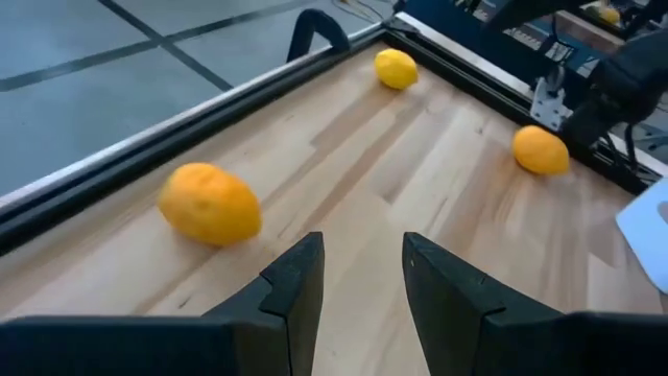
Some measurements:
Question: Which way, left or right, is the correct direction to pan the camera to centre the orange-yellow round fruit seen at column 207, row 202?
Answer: left

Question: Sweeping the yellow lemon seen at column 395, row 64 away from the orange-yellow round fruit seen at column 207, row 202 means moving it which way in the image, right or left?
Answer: right

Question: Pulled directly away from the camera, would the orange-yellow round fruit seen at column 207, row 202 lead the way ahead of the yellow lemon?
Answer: no

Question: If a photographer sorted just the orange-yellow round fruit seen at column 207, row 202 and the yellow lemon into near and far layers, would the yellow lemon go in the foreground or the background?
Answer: the background

